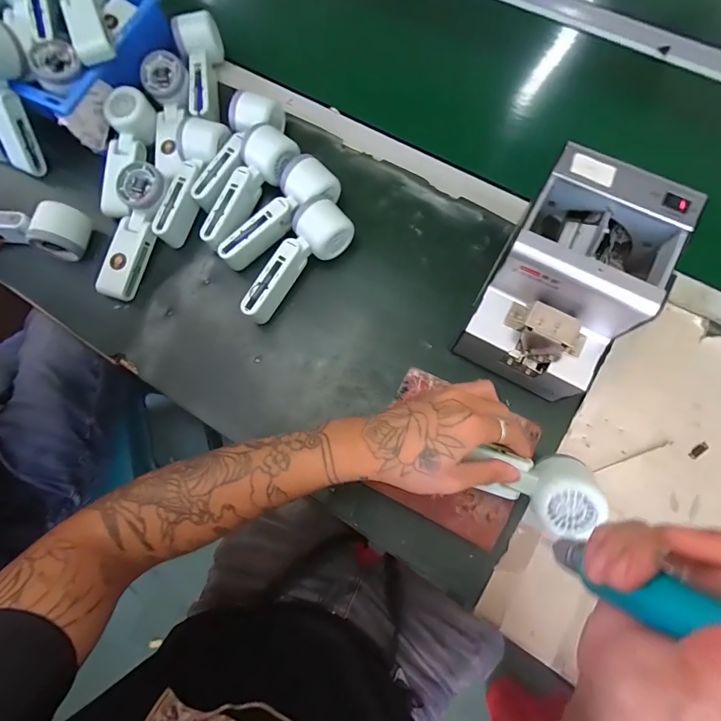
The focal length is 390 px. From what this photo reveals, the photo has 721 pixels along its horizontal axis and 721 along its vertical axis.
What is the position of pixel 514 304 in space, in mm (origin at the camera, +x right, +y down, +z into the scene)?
(150, -54, 378)

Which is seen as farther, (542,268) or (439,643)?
(439,643)

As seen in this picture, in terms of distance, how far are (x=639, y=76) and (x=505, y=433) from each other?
1.213 meters

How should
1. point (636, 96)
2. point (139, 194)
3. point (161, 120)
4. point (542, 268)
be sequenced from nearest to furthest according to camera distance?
point (542, 268) < point (139, 194) < point (161, 120) < point (636, 96)

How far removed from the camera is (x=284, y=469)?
31.1 centimetres

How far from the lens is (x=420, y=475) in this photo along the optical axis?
12.05 inches

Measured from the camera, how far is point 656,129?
1.058 m

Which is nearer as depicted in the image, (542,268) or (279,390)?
(542,268)

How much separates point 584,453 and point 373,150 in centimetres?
45.9

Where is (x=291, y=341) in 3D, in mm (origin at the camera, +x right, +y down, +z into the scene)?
(-84, -23, 470)

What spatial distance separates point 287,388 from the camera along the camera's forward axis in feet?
1.487

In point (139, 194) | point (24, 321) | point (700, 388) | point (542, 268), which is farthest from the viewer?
point (24, 321)

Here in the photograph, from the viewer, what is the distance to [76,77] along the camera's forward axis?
49.5 cm

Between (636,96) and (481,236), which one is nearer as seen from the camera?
(481,236)

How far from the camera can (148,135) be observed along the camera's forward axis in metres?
0.531

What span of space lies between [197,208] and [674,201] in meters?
0.513

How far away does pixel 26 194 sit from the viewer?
53.4 centimetres

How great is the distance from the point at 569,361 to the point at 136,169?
54.8 centimetres

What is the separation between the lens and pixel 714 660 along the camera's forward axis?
0.482ft

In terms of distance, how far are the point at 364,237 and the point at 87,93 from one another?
1.308ft

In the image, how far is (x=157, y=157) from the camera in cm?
52.7

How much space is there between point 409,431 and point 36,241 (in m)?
0.509

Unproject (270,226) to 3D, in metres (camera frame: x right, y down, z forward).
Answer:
(-0.109, -0.162, 0.470)
